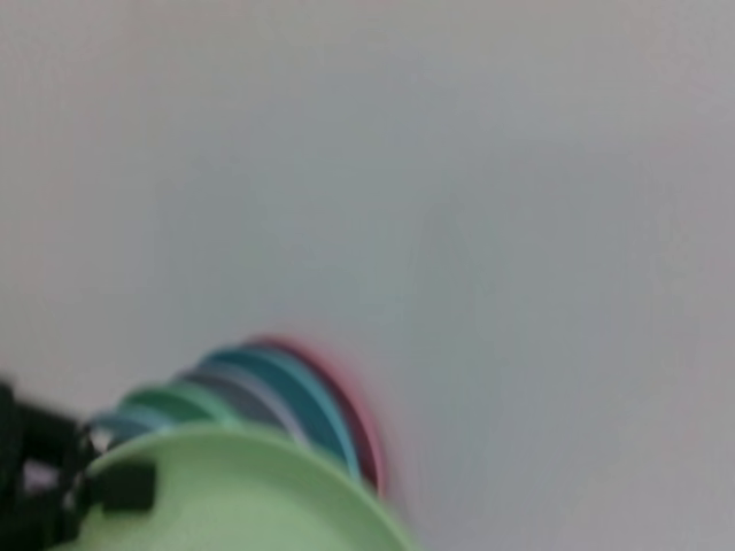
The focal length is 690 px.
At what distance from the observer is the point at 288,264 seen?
56.7 cm

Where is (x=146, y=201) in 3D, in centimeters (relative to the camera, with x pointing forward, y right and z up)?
(63.6, -20.8, 6.9)

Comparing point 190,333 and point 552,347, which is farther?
point 190,333

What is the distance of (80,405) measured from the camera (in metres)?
0.723

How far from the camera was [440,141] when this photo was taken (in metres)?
0.487

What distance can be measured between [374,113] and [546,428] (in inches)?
9.99

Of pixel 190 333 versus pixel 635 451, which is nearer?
pixel 635 451

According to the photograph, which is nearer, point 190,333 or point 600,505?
point 600,505

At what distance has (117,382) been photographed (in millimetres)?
693

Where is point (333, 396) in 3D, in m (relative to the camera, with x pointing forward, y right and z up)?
(0.532, -0.032, -0.092)

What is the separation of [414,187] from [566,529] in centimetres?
25.9

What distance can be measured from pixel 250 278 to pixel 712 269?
35.1 centimetres

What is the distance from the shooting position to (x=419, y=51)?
48.5cm

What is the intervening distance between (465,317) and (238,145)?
239mm

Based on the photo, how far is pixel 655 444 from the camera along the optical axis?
1.444 ft

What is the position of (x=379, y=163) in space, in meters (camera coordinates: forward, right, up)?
(0.513, 0.003, 0.084)

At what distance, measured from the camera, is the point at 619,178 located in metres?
0.434

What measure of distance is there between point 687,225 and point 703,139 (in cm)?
5.1

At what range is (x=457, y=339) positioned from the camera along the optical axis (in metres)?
0.496

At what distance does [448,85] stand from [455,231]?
100 mm

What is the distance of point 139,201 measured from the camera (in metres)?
0.640
